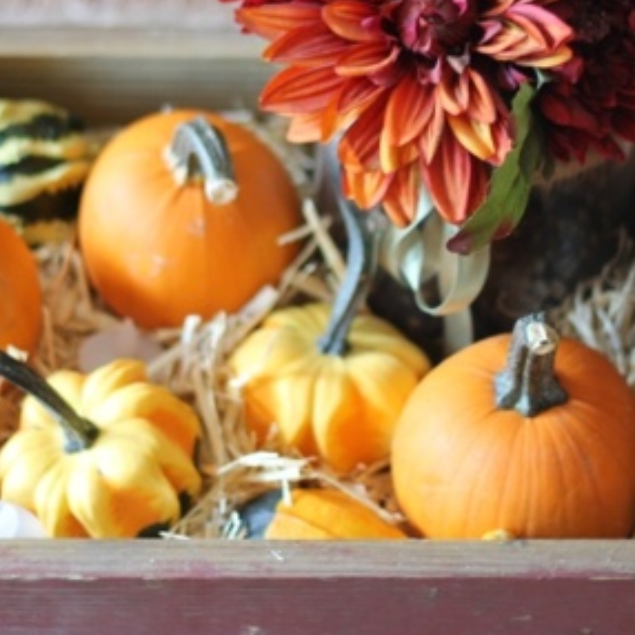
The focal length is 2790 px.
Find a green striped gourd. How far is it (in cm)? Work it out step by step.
Location: (29, 165)
Opposite edges: (5, 98), (54, 240)
Span in the image = sqrt((54 - 5)^2 + (240 - 98)^2) = 150 px
Real span: about 5.9 cm
Depth = focal length * real span / span in the image = 2790 * 5.9 / 150 = 109.7 cm
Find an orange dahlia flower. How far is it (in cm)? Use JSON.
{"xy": [416, 43], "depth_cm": 92.3}
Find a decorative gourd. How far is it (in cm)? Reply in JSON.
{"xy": [74, 431], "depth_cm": 97.3}
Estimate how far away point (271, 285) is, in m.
1.069
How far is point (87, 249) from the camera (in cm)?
107.0
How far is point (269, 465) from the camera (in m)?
1.000
